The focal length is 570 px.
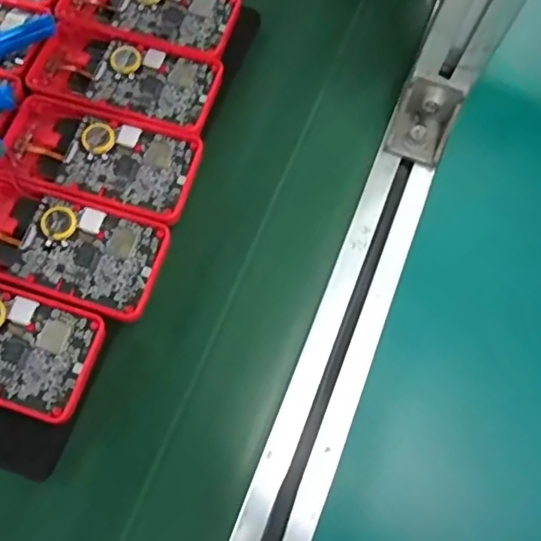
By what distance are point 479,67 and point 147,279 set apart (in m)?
0.238

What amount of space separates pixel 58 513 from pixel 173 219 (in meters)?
0.185

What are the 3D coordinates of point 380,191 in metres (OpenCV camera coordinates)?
(0.072, -0.052, 0.385)

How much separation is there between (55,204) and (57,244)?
0.083 feet

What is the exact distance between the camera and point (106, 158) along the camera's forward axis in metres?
0.357

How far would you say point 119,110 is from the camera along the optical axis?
1.204 feet

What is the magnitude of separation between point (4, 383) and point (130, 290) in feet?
0.277

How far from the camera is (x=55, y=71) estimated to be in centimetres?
38.3

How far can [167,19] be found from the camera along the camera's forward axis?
0.400m

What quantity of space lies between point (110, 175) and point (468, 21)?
230 millimetres

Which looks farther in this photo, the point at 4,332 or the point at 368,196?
the point at 368,196

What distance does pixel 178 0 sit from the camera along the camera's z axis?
0.407 metres

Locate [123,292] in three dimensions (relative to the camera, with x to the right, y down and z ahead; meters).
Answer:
(-0.085, 0.013, 0.326)

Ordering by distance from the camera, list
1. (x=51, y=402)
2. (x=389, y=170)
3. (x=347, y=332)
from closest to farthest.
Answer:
(x=51, y=402), (x=347, y=332), (x=389, y=170)

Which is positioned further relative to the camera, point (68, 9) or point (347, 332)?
point (68, 9)

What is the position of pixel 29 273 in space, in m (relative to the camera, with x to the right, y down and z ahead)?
(-0.140, 0.002, 0.324)

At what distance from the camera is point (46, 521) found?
1.061ft

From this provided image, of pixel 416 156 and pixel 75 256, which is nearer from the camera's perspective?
pixel 75 256

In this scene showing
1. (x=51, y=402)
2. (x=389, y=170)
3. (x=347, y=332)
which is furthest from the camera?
(x=389, y=170)

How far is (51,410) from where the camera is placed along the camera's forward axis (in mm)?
299

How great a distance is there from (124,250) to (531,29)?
32.0 centimetres

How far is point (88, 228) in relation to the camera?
1.106 ft

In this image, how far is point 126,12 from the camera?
15.78 inches
